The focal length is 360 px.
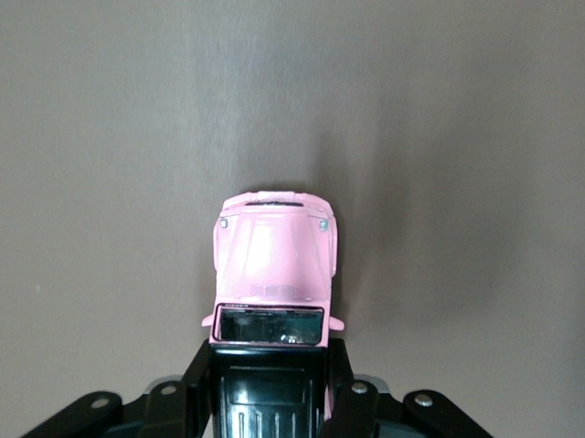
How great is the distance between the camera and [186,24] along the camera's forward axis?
0.15 metres

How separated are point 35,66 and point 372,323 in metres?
0.19

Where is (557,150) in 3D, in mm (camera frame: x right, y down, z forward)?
(114, -32, 153)

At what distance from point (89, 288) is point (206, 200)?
3.03 inches

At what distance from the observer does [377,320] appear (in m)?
0.17

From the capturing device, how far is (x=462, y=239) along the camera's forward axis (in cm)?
16.3

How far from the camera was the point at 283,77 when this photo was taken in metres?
0.15

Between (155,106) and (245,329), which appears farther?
(155,106)

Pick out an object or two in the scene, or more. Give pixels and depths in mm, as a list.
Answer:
- pink jeep toy (273, 265): 136 mm

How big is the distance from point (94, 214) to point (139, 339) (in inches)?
2.65

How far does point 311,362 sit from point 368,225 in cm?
6.8

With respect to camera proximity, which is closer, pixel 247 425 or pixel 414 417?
pixel 414 417

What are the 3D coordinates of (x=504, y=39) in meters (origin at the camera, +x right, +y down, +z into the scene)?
(0.086, -0.076, 0.145)

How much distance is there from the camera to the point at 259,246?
13.8 cm

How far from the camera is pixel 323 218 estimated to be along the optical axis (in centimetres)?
14.2

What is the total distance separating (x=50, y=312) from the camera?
18.0 centimetres

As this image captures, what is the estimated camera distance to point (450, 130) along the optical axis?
15.3cm

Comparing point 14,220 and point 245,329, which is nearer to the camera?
point 245,329
